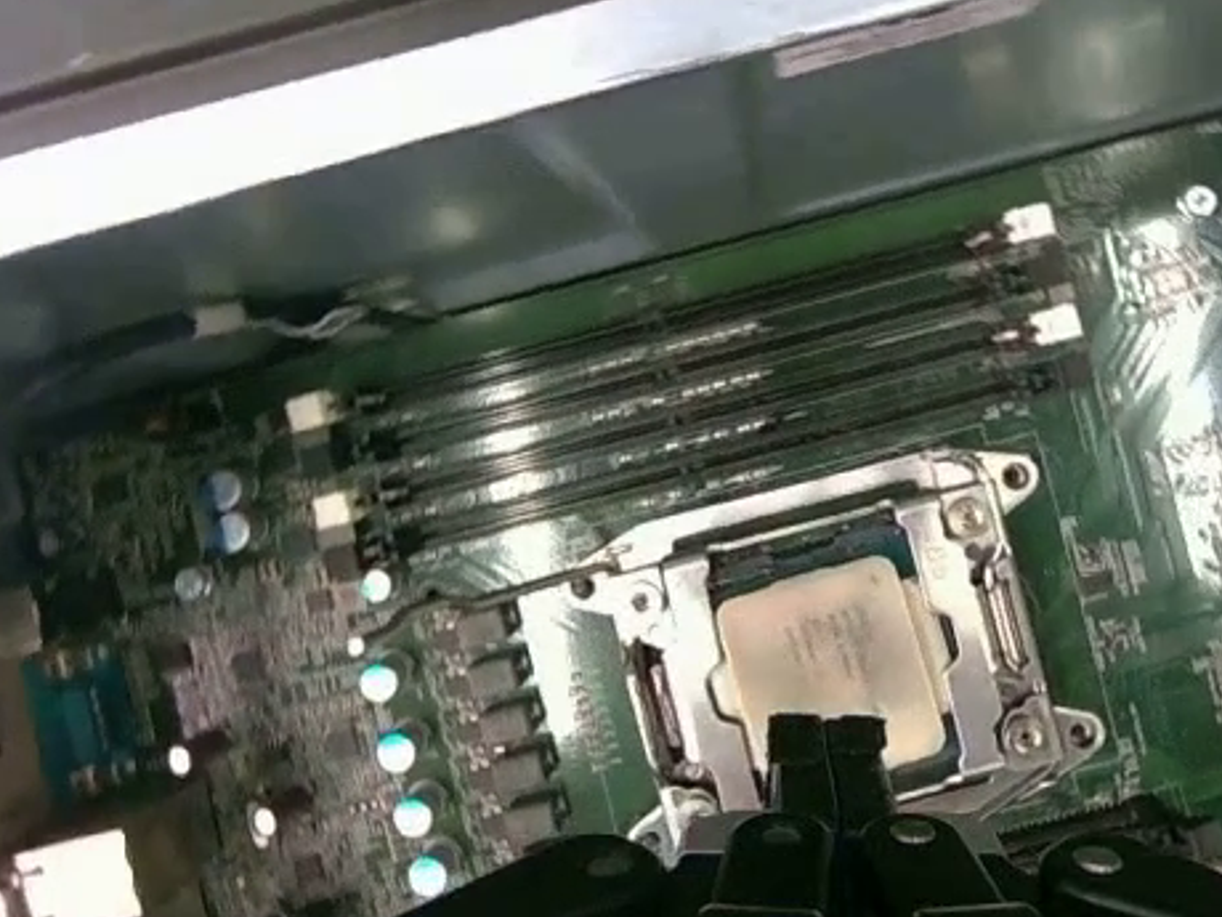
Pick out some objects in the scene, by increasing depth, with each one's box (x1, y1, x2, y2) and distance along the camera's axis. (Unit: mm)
- black cable: [8, 311, 197, 412]; 169 mm
- metal CPU socket: [555, 449, 1102, 840]; 214 mm
- silver cylindrical capacitor: [375, 723, 428, 776]; 215 mm
- silver cylindrical capacitor: [393, 781, 449, 840]; 215 mm
- silver cylindrical capacitor: [406, 840, 462, 898]; 216 mm

